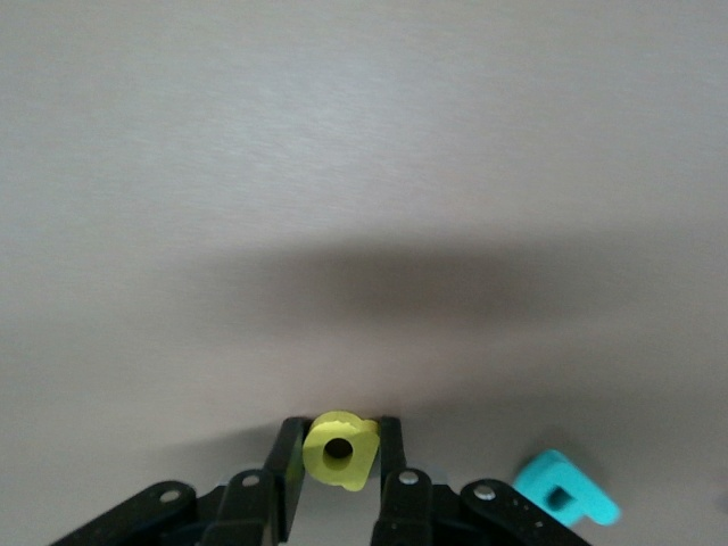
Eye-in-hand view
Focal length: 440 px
(1) Tell me the distance between the camera and point column 54, row 257. Give it in millimetres. Roughly is fine.
Solution: 151
(2) how far the small yellow letter at column 338, row 452 from the teal letter at column 564, row 489
Give it in millimetres. Roughly is fine.
Solution: 83
(3) Looking at this photo, what's the depth of point column 272, row 96? Give it in millimetres. Roughly is fine.
Solution: 142
(4) How far off is point column 54, row 257 from point column 421, row 146? Give it in millimetres. Roughly is fine.
Solution: 131
(5) I'm trying to tell which is farther from the camera, the small yellow letter at column 338, row 452 or point column 539, row 18.
Solution: small yellow letter at column 338, row 452
(6) Quick one: depth of the teal letter at column 564, row 489? Give it in millimetres. Roughly is fine.
Solution: 157
